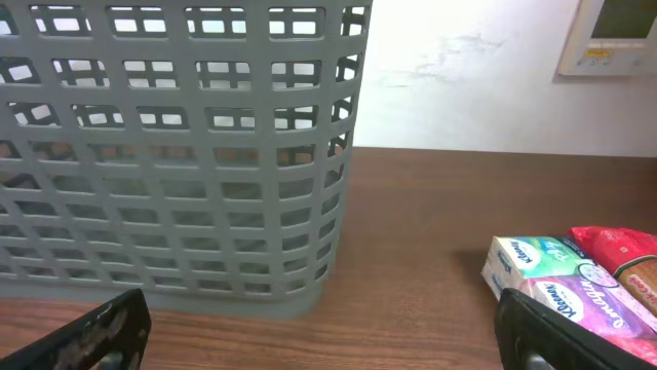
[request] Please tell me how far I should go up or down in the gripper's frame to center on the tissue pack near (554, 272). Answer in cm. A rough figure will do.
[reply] You'd move 10 centimetres down.
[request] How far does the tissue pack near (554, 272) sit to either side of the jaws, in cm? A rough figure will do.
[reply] About 18 centimetres right.
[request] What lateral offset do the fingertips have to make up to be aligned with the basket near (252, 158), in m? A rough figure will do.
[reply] 0.04 metres left, more or less.
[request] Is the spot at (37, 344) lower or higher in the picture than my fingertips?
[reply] The spot at (37, 344) is lower in the picture.
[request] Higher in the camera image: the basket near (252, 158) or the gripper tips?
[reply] The basket near (252, 158) is higher in the camera image.
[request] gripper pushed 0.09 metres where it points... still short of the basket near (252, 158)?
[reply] yep
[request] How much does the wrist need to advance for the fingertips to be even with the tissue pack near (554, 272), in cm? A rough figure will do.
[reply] Roughly 14 centimetres ahead of the tips.
